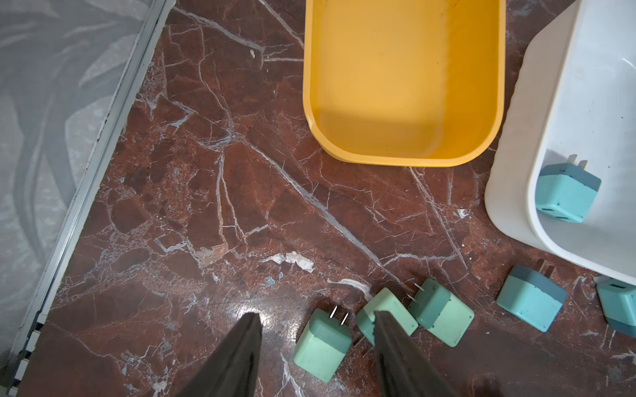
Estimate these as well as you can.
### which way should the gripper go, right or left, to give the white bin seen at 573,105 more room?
left

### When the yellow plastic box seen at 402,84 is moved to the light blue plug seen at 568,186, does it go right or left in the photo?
right

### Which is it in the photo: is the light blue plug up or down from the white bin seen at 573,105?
down

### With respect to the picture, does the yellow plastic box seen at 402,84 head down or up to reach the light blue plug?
down

